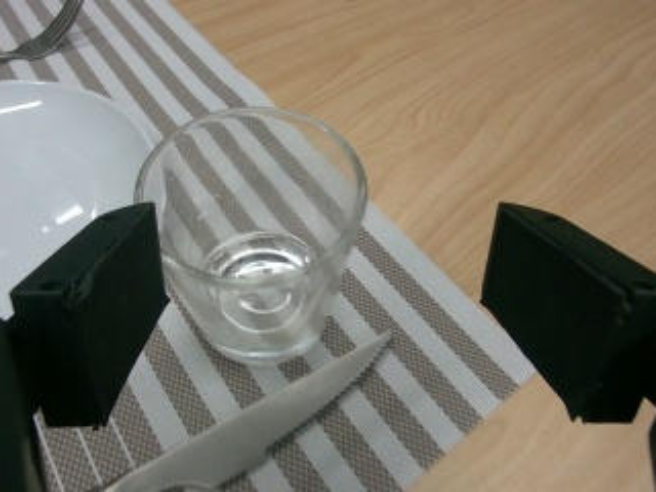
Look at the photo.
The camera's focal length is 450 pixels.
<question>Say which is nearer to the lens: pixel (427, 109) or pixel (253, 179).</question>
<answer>Closer: pixel (253, 179)</answer>
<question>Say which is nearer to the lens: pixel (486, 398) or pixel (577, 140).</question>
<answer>Closer: pixel (486, 398)</answer>
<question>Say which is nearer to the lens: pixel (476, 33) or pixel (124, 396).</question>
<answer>Closer: pixel (124, 396)</answer>
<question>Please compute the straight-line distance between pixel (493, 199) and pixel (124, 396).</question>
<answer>roughly 21.4 centimetres</answer>
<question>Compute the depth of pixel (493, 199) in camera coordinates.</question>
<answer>I'd estimate 25.7 centimetres.</answer>
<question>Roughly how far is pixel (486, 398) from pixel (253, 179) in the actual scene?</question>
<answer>Approximately 13.6 centimetres.</answer>
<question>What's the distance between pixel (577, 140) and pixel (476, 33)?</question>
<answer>I get 12.2 centimetres.</answer>
